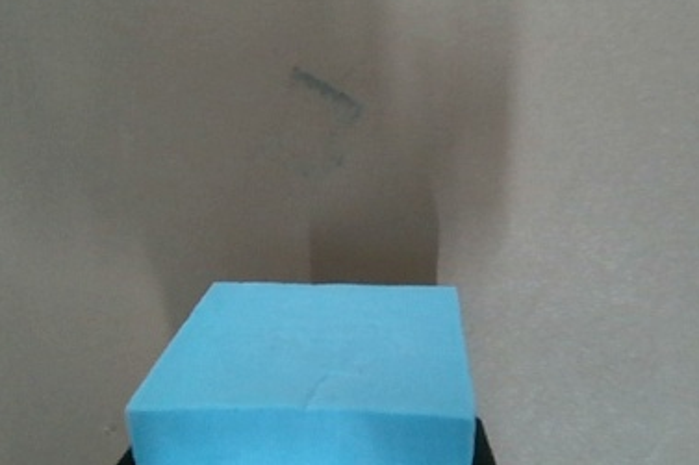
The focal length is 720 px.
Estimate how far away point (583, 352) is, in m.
0.192
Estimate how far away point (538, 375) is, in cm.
19.5
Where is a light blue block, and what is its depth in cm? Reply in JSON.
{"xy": [303, 415], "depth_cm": 11.8}
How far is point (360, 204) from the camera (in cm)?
18.7
